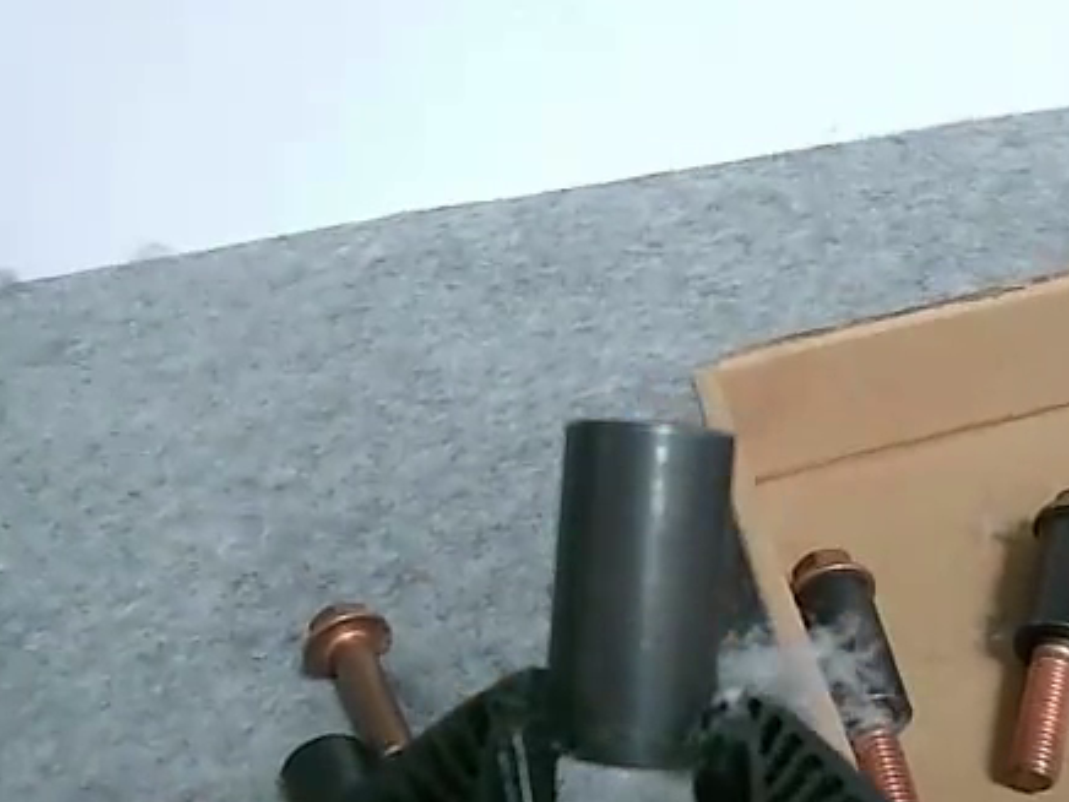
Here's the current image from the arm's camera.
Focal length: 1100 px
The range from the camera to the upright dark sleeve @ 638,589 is 123 mm.
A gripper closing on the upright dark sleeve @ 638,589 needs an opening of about 19 mm.
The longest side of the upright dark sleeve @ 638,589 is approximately 38 mm.
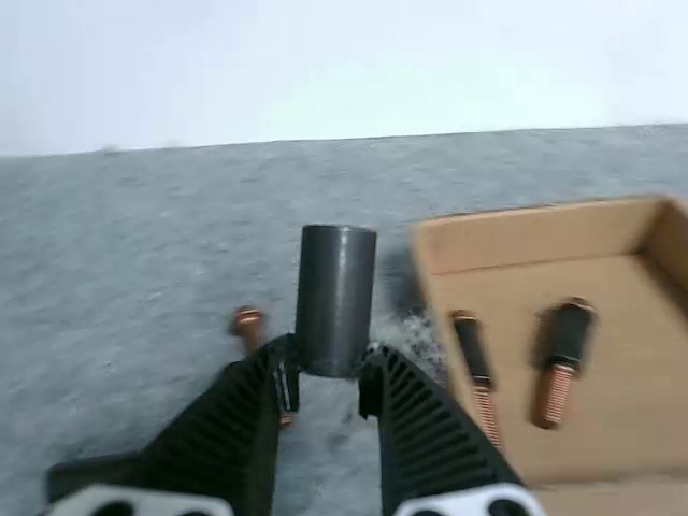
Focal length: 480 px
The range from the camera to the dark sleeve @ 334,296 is 120 mm.
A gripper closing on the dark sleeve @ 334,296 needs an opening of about 19 mm.
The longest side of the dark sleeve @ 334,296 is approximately 37 mm.
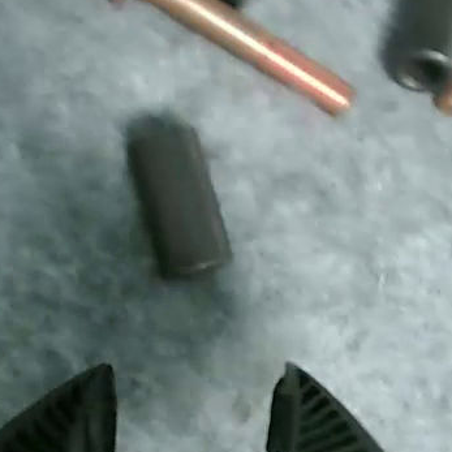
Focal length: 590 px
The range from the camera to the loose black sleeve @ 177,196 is 135 mm.
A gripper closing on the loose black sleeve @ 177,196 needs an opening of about 18 mm.
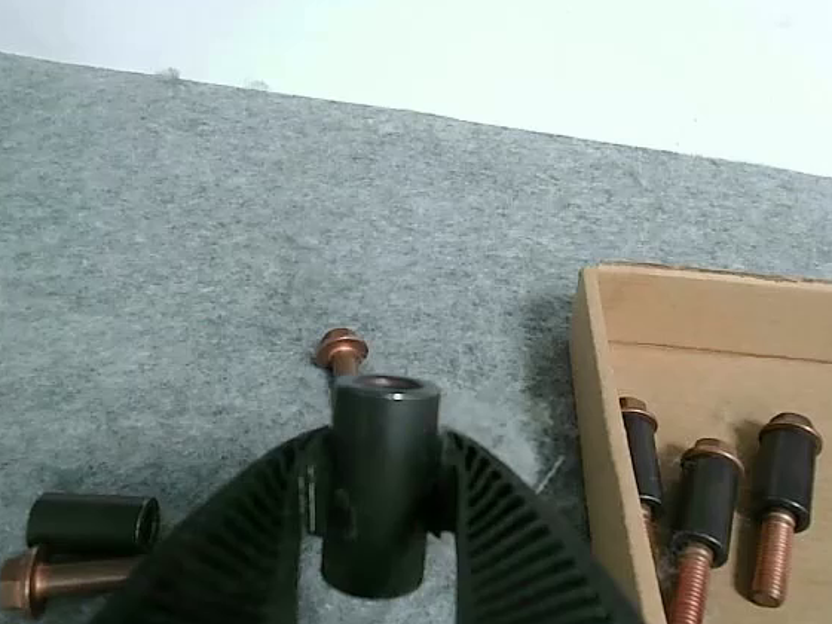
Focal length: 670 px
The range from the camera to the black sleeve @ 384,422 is 116 mm.
